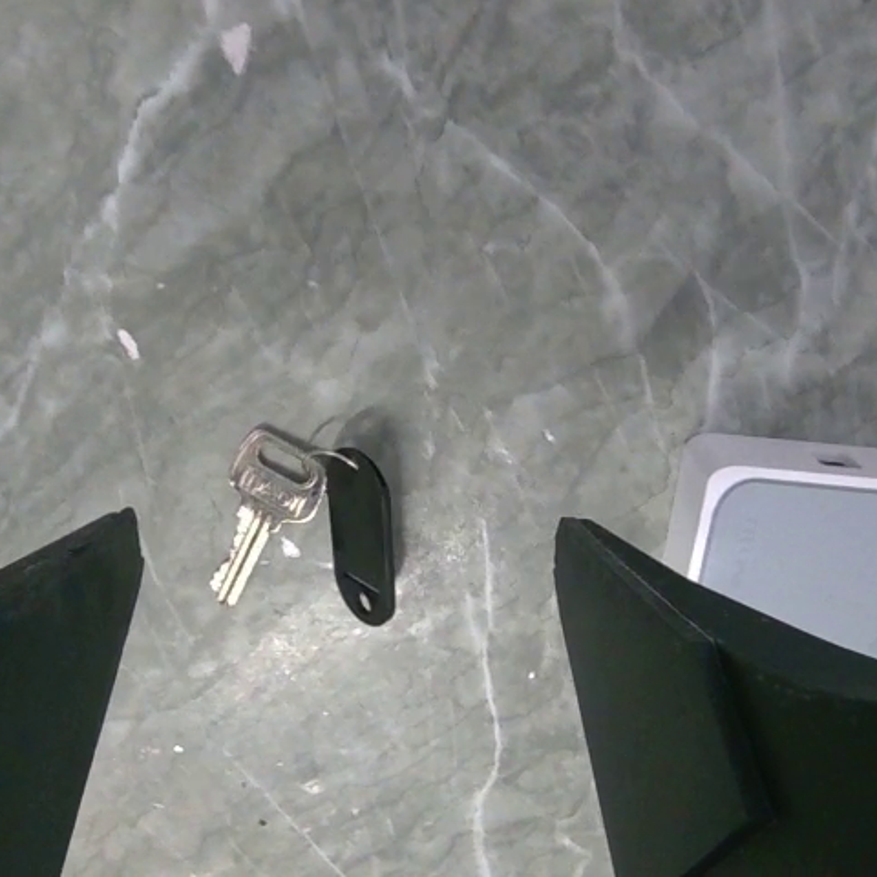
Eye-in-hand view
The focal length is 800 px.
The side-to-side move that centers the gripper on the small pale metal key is 2.0 centimetres to the left.
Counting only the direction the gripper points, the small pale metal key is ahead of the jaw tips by 4.0 centimetres.
